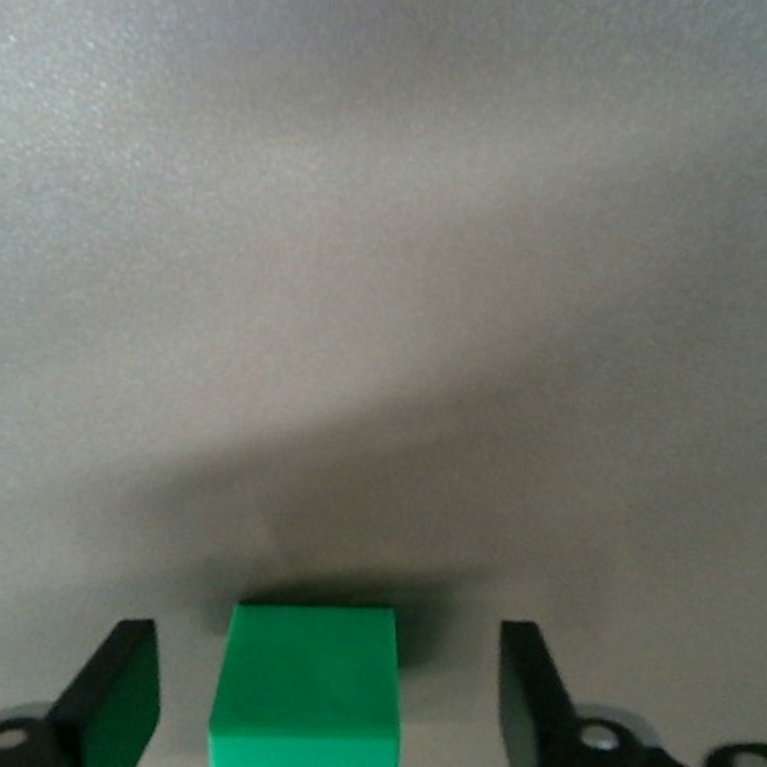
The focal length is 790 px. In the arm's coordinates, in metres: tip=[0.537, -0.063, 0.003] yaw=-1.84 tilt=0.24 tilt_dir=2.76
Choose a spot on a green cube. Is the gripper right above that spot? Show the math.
Green cube: pixel (305, 707)
Spot straight below the gripper: (327, 687)
Gap right in the image: about -0.003 m
Gap up in the image: about 0.007 m (measured parallel to the ground, though from here the point appears below the landing spot)
Image right, in the arm's axes = (cos(yaw), sin(yaw)) = (cos(-1.84), sin(-1.84)) = (-0.266, -0.964)
Image up, in the arm's axes = (-sin(yaw), cos(yaw)) = (0.964, -0.266)
Move = gap right * image right + gap up * image up = -0.003 * (-0.266, -0.964) + 0.007 * (0.964, -0.266) = (0.008, 0.001) m
Target = tip + move = (0.537, -0.063) + (0.008, 0.001) = (0.545, -0.062) m
Distance to move = sqrt(0.008^2 + 0.001^2) = 0.008 m
Lined up (within 0.02 m)? 0.008 < 0.02, so yes
